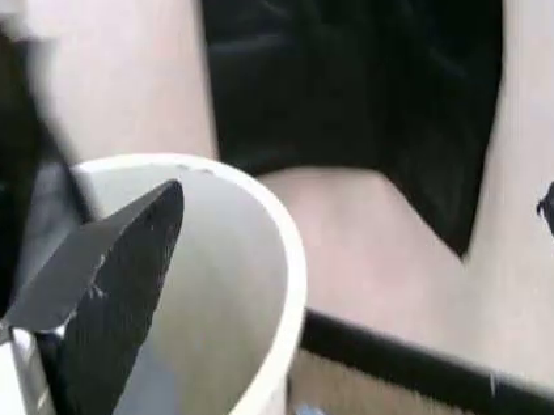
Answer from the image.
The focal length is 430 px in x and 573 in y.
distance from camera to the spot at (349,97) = 15 inches
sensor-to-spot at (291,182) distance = 19 inches
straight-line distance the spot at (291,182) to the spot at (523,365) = 11 inches
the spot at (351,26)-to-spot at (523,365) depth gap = 3 inches
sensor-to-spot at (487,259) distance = 16 inches
